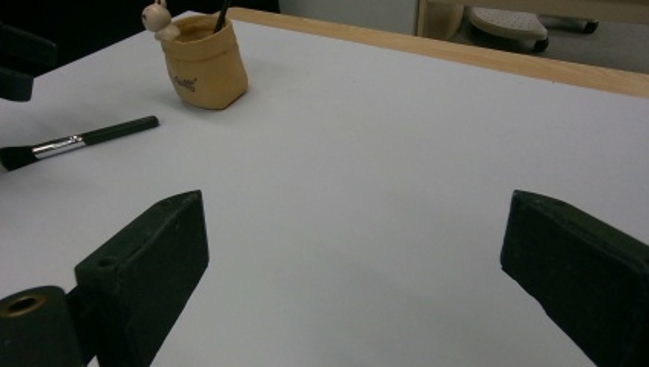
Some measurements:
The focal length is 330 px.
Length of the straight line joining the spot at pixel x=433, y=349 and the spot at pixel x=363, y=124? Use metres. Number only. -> 0.207
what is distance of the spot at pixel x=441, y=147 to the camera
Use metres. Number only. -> 0.288
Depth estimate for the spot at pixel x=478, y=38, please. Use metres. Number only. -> 1.730
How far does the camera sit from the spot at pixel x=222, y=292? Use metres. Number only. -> 0.211
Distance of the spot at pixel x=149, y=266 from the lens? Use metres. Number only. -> 0.066
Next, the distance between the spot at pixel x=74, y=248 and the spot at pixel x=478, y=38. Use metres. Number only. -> 1.958
